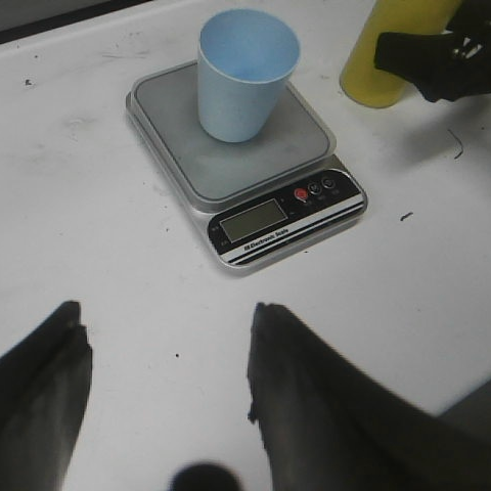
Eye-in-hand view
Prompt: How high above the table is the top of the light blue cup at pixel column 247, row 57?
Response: Measured up from the table, the highest point of the light blue cup at pixel column 247, row 57 is at 12.1 cm.

